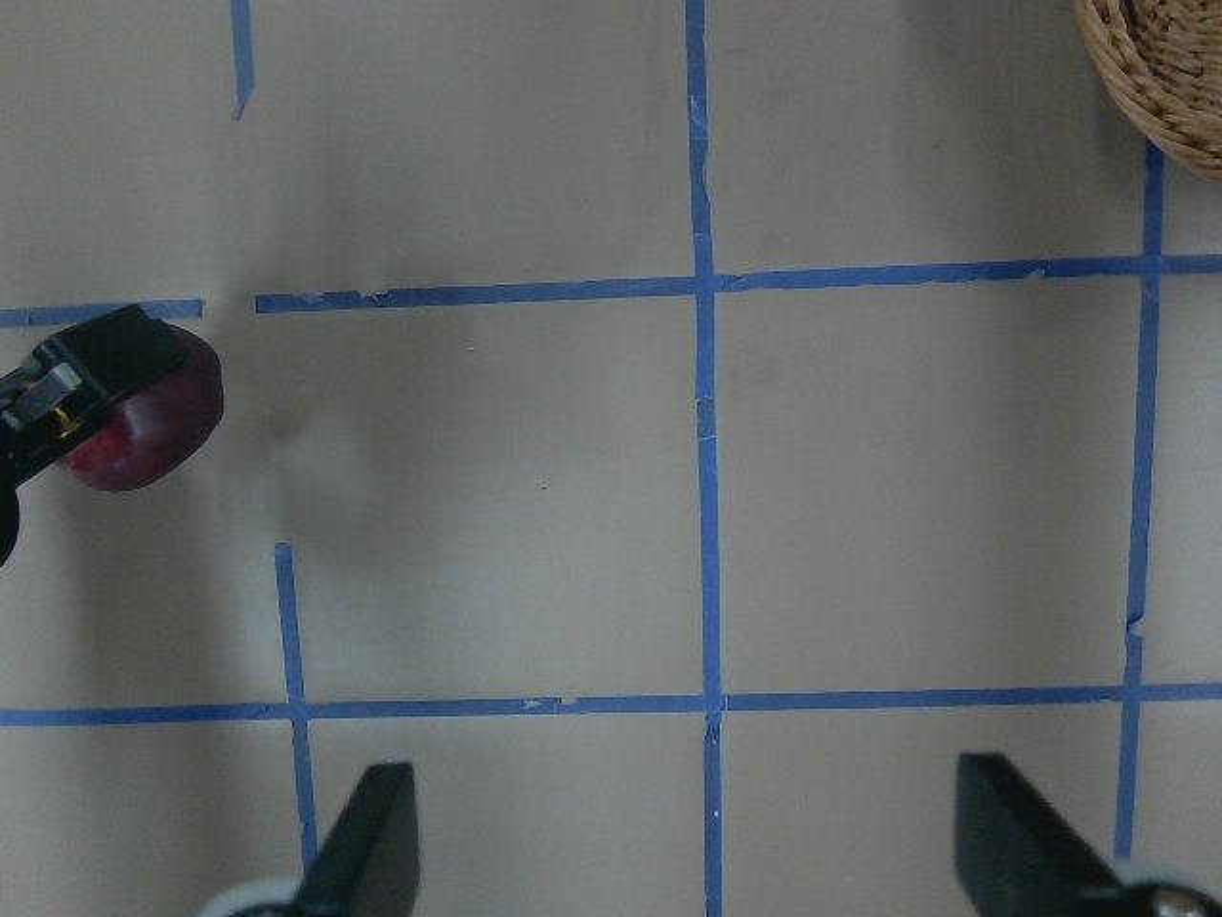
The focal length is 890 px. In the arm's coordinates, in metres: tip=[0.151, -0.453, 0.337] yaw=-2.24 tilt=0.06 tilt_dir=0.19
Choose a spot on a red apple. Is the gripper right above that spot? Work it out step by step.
Red apple: at (155, 430)
Going straight down, the gripper lands at: (667, 518)
Gap right in the image ≈ -0.228 m
Gap up in the image ≈ 0.057 m
Image right, in the arm's axes = (cos(yaw), sin(yaw)) = (cos(-2.24), sin(-2.24)) = (-0.620, -0.784)
Image up, in the arm's axes = (-sin(yaw), cos(yaw)) = (0.784, -0.620)
Move = gap right · image right + gap up · image up = -0.228 · (-0.620, -0.784) + 0.057 · (0.784, -0.620) = (0.186, 0.143) m
Goal = tip + move = (0.151, -0.453) + (0.186, 0.143) = (0.337, -0.310) m
Distance to move = √(0.186² + 0.143²) = 0.235 m
Lined up (within 0.02 m)? 0.235 ≥ 0.02, so no
